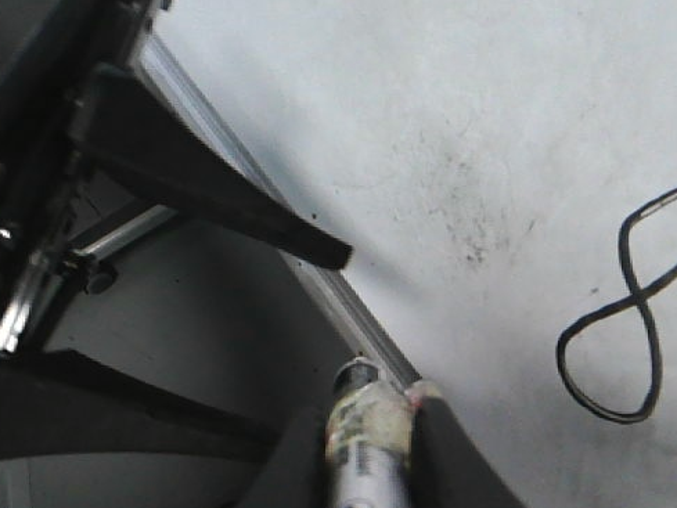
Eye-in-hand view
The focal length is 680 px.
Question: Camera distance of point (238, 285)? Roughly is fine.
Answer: The depth is 129 centimetres.

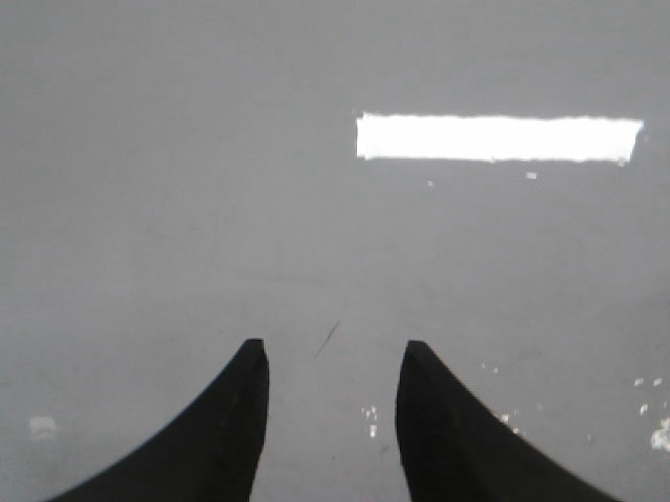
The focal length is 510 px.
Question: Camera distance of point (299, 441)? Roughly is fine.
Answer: The depth is 21 centimetres.

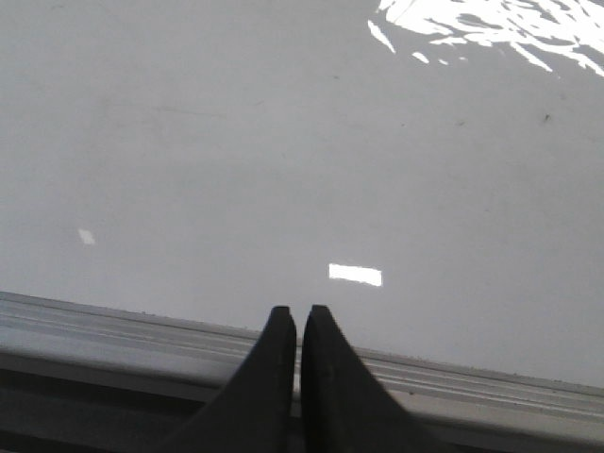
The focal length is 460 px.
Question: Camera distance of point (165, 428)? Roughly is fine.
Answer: The depth is 16 centimetres.

